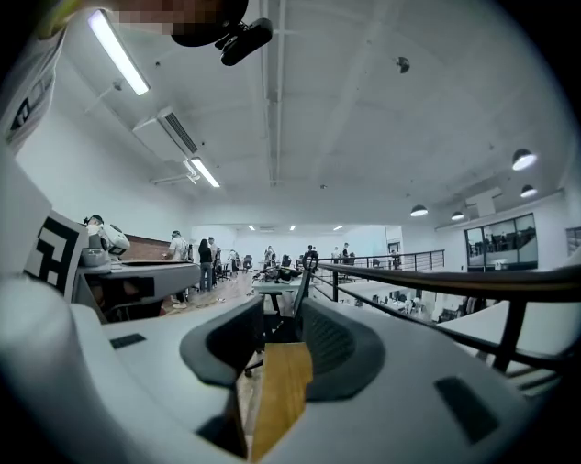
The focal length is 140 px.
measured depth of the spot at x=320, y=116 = 1.985 metres.
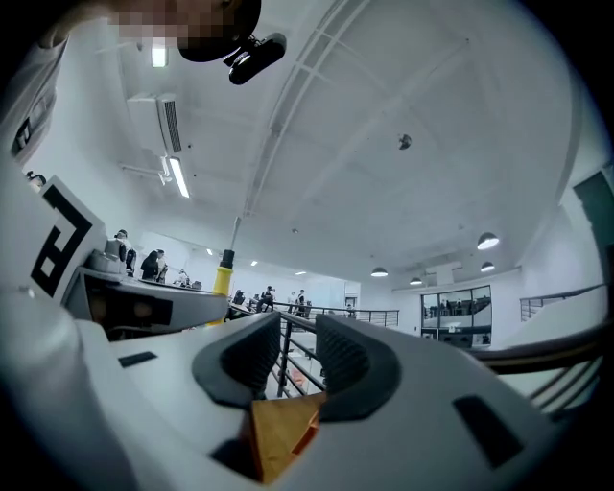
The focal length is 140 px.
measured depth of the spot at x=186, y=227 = 3.372 metres.
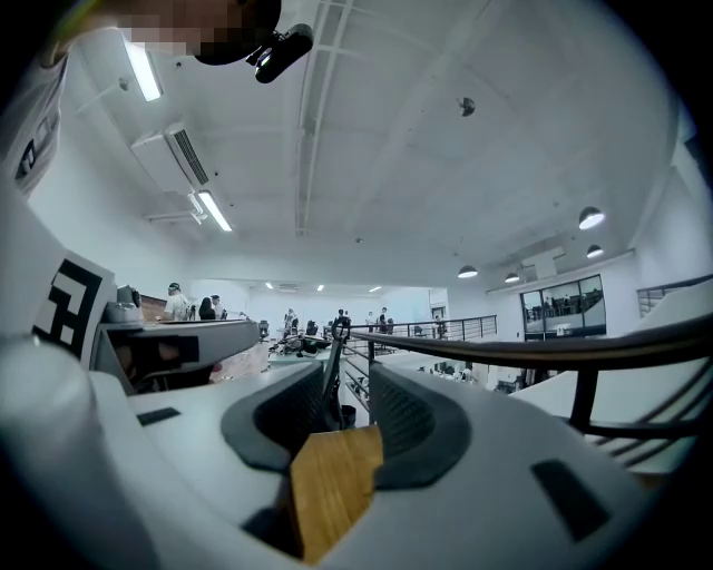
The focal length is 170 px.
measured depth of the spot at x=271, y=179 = 2.357 metres.
